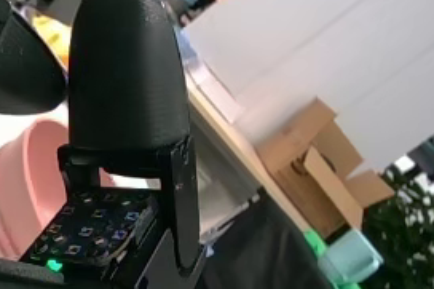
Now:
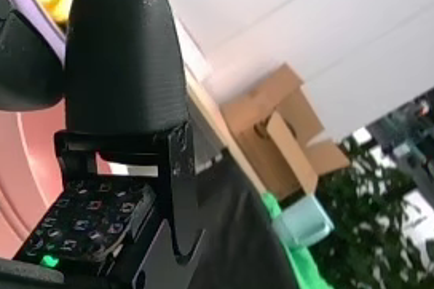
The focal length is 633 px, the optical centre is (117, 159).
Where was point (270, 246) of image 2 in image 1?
[317, 285]
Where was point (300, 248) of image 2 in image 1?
[350, 284]
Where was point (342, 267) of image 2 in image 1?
out of view
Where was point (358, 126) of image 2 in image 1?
[399, 155]
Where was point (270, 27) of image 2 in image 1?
[297, 63]
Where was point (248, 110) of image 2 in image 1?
[283, 148]
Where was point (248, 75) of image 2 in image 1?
[279, 113]
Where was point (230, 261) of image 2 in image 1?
out of view
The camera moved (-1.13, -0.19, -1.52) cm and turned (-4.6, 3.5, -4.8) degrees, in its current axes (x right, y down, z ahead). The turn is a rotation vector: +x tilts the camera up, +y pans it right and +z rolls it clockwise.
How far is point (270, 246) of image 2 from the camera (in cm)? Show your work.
Match in image 1: (317, 285)
Lens distortion: small
With the camera's turn undone = (317, 285) rotated by (4.6, -3.5, 4.8) degrees = (264, 245)
Parallax in x = 264 - 270 = -6 px, too small to triangulate
Depth ≈ 105.4 cm
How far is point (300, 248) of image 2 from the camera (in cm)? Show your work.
Match in image 1: (350, 284)
Lens distortion: small
With the camera's turn undone = (350, 284) rotated by (4.6, -3.5, 4.8) degrees = (296, 247)
Parallax in x = 296 - 300 = -4 px, too small to triangulate
Depth ≈ 110.9 cm
